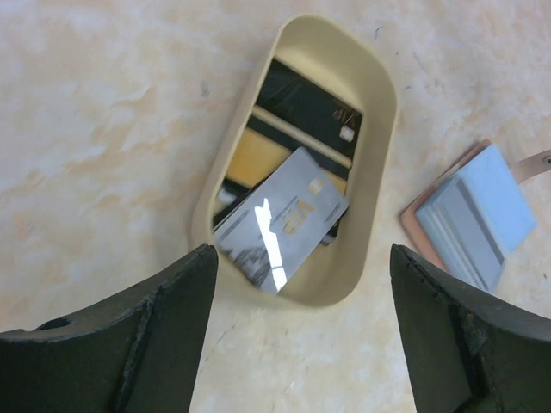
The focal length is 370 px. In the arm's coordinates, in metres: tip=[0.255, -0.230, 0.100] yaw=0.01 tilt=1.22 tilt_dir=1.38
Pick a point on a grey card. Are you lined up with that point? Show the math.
Grey card: at (282, 228)
Going straight down, the gripper lands at: (234, 276)
Gap right in the picture ≈ 0.028 m
Gap up in the picture ≈ 0.031 m
Picture right, in the arm's axes = (cos(yaw), sin(yaw)) = (cos(0.01), sin(0.01)) = (1.000, 0.010)
Picture up, in the arm's axes = (-sin(yaw), cos(yaw)) = (-0.010, 1.000)
Move = gap right * picture right + gap up * picture up = 0.028 * (1.000, 0.010) + 0.031 * (-0.010, 1.000) = (0.028, 0.031) m
Goal = tip + move = (0.255, -0.230) + (0.028, 0.031) = (0.283, -0.199) m
Length of the move = sqrt(0.028^2 + 0.031^2) = 0.042 m
Lined up (within 0.02 m)? 0.042 >= 0.02, so no
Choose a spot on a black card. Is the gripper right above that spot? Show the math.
Black card: at (306, 99)
Going straight down, the gripper lands at: (234, 276)
Gap right in the picture ≈ 0.045 m
Gap up in the picture ≈ 0.129 m
Picture right, in the arm's axes = (cos(yaw), sin(yaw)) = (cos(0.01), sin(0.01)) = (1.000, 0.010)
Picture up, in the arm's axes = (-sin(yaw), cos(yaw)) = (-0.010, 1.000)
Move = gap right * picture right + gap up * picture up = 0.045 * (1.000, 0.010) + 0.129 * (-0.010, 1.000) = (0.044, 0.129) m
Goal = tip + move = (0.255, -0.230) + (0.044, 0.129) = (0.299, -0.101) m
Length of the move = sqrt(0.044^2 + 0.129^2) = 0.136 m
Lined up (within 0.02 m)? 0.136 >= 0.02, so no
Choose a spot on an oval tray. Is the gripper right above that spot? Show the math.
Oval tray: at (380, 95)
Going straight down, the gripper lands at: (234, 276)
Gap right in the picture ≈ 0.102 m
Gap up in the picture ≈ 0.142 m
Picture right, in the arm's axes = (cos(yaw), sin(yaw)) = (cos(0.01), sin(0.01)) = (1.000, 0.010)
Picture up, in the arm's axes = (-sin(yaw), cos(yaw)) = (-0.010, 1.000)
Move = gap right * picture right + gap up * picture up = 0.102 * (1.000, 0.010) + 0.142 * (-0.010, 1.000) = (0.101, 0.143) m
Goal = tip + move = (0.255, -0.230) + (0.101, 0.143) = (0.356, -0.087) m
Length of the move = sqrt(0.101^2 + 0.143^2) = 0.175 m
Lined up (within 0.02 m)? 0.175 >= 0.02, so no
